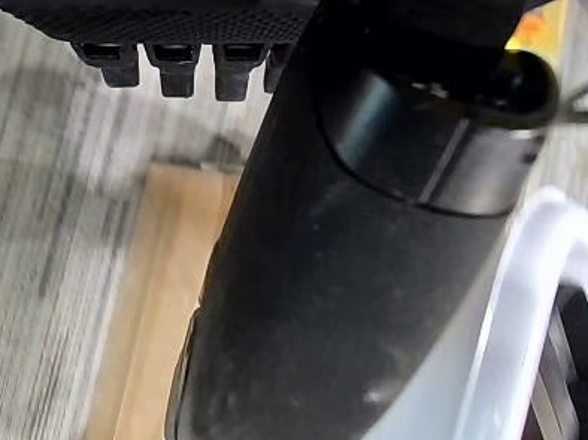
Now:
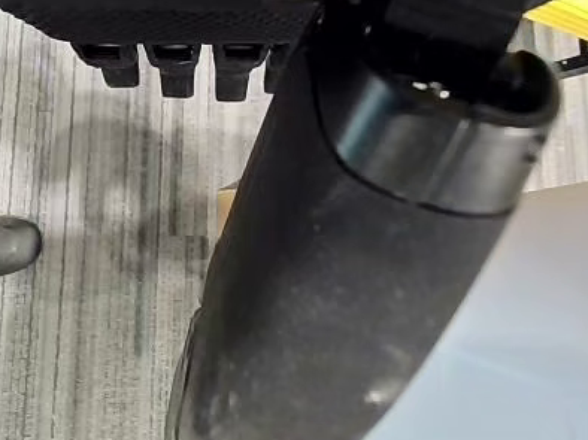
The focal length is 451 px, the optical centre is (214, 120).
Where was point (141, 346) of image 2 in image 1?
[45, 290]
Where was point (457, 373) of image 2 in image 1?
hidden
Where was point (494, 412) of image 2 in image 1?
hidden
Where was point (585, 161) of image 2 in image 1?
hidden
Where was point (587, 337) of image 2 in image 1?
hidden
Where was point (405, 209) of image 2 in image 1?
on the gripper
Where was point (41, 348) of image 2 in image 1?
out of view
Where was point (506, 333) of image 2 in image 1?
hidden
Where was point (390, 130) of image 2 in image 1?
on the gripper
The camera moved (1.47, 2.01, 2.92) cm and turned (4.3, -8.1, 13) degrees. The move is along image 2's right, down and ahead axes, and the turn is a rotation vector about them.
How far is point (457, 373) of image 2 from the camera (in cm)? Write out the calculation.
In image 1: hidden, so can't triangulate
Depth by eye ≈ 28.6 cm
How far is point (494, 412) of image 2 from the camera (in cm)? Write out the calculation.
In image 1: hidden, so can't triangulate
Depth by eye ≈ 25.9 cm
